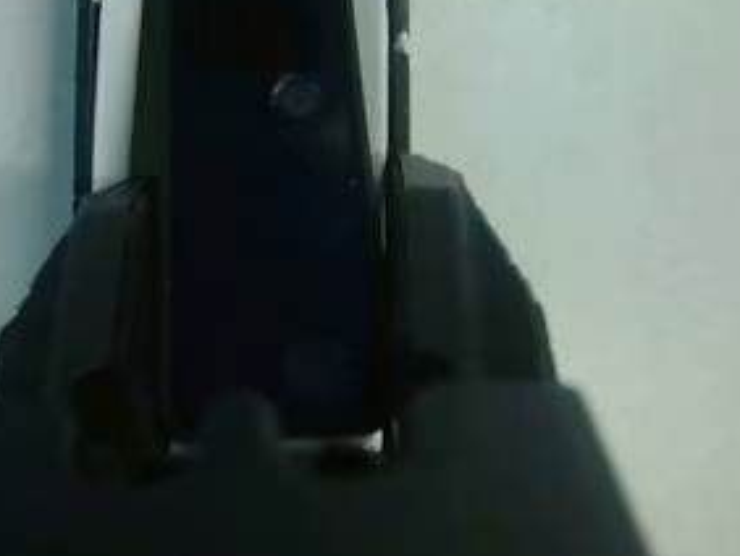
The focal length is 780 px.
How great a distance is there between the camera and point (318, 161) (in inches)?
4.06

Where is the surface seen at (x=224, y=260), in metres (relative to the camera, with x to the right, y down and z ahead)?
(-0.019, -0.002, 0.099)

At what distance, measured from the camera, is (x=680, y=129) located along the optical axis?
0.509 feet

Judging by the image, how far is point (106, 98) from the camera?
4.12 inches

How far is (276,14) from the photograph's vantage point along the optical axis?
0.106m

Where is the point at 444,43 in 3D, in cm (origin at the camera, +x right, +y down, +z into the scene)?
(1.4, -4.3, 14.3)

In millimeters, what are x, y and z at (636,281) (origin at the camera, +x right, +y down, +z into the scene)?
(49, 0, 154)

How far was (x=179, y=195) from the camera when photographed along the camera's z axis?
10.0 cm

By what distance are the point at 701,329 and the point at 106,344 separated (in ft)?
0.391

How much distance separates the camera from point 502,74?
0.146m

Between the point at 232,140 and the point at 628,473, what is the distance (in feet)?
0.324

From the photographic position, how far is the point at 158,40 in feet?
0.341

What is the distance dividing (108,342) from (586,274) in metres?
0.099

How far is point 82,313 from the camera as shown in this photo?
0.264 ft

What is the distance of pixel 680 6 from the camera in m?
0.155

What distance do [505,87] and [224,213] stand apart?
0.069 meters
